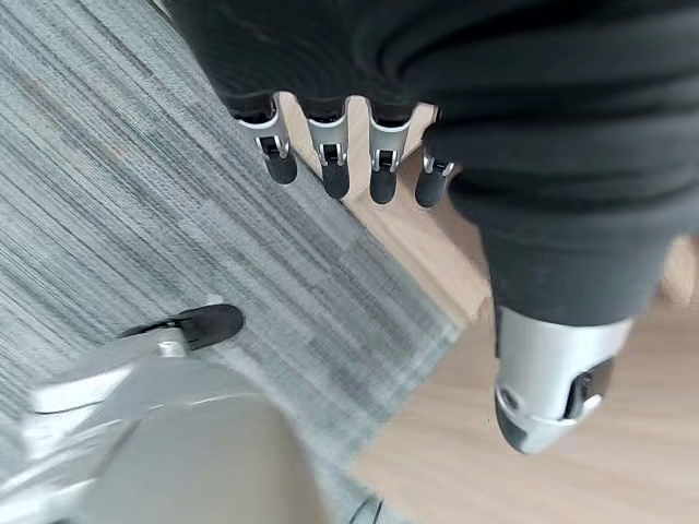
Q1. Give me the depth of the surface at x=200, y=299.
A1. 572 millimetres

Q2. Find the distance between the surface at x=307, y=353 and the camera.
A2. 648 millimetres

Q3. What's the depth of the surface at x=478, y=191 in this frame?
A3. 61 millimetres

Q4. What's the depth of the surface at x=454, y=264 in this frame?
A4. 771 millimetres

